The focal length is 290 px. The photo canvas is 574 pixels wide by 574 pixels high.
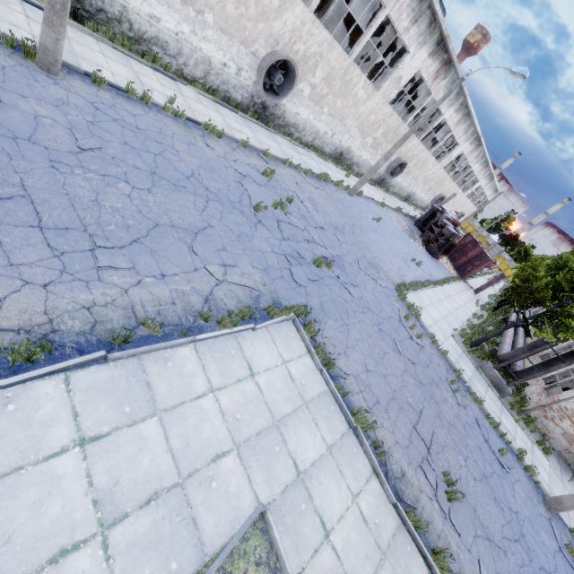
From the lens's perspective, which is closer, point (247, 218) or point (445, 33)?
point (247, 218)

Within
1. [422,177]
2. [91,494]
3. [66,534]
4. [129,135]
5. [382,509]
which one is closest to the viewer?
[66,534]

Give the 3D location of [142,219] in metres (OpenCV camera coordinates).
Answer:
(-3.31, -1.55, 6.56)

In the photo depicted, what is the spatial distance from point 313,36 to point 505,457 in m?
20.8

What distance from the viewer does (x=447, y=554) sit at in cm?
643

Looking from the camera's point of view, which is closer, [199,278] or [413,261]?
[199,278]

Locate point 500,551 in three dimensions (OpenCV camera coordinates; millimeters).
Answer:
(5677, 7039, 7648)

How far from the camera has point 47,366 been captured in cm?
379

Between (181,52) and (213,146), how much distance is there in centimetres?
522

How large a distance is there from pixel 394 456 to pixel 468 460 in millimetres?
4204

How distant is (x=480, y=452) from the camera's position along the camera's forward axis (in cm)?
1018

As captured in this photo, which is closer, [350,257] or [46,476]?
[46,476]

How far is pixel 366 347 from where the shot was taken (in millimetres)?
9484

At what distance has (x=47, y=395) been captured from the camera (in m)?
3.72

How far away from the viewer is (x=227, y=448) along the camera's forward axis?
4750 millimetres

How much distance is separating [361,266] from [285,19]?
1194cm

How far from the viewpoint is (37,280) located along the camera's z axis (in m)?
4.44

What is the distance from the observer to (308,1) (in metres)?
13.2

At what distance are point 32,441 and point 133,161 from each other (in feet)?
21.9

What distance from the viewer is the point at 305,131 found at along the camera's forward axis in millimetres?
19484

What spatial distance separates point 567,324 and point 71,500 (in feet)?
61.3

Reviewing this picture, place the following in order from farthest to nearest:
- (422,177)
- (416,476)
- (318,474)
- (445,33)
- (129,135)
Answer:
(422,177), (445,33), (129,135), (416,476), (318,474)

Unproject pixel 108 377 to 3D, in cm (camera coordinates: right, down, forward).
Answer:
(-265, 134, 428)
